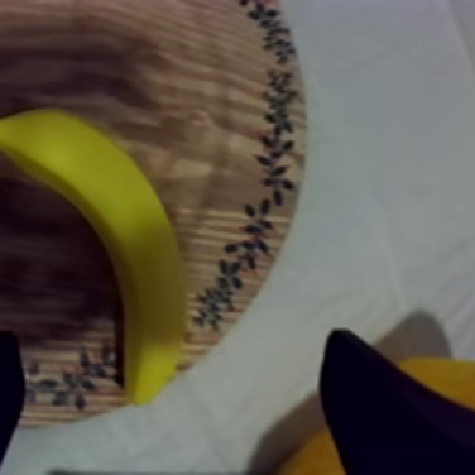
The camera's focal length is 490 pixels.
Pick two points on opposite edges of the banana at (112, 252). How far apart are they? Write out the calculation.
Real size ~ 12.6 cm
Endpoints: (21, 114), (180, 354)
Apparent size = sqrt((180 - 21)**2 + (354 - 114)**2) = 288 px
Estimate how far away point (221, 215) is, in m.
0.253
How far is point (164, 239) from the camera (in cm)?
20.6
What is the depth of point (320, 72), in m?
0.287
